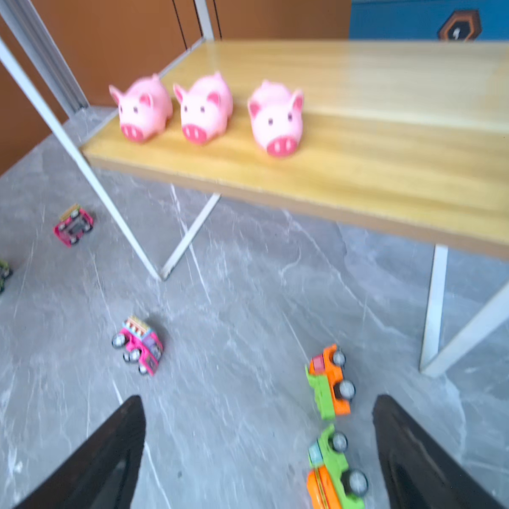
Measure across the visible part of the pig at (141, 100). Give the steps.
Real span ~ 4.0 cm
Endpoints: (136, 81), (152, 135)
Apparent span = sqrt((152 - 136)**2 + (135 - 81)**2) = 56 px
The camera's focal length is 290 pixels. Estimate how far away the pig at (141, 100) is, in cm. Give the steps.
Depth = focal length * real span / apparent span = 290 * 4.0 / 56 = 20.7 cm
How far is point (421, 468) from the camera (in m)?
0.067
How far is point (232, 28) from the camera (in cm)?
45.3
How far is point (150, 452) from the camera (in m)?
0.237
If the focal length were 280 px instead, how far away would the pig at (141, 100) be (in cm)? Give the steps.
Depth = focal length * real span / apparent span = 280 * 4.0 / 56 = 20.0 cm
